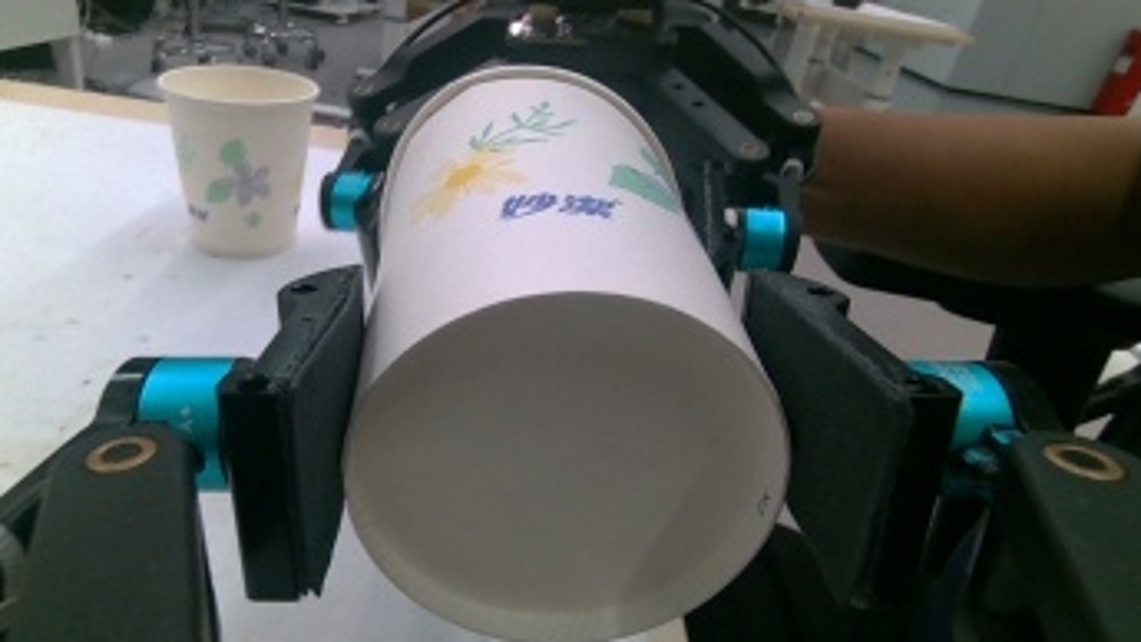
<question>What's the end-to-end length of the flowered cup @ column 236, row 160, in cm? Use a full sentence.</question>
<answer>End to end, the flowered cup @ column 236, row 160 spans about 10.1 centimetres.</answer>
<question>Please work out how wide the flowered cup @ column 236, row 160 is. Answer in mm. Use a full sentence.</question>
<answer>The physical width of the flowered cup @ column 236, row 160 comes out to 59 millimetres.</answer>
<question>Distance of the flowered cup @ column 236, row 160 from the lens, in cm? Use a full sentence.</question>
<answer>Relative to the camera, the flowered cup @ column 236, row 160 sits at a depth of 33.0 centimetres.</answer>
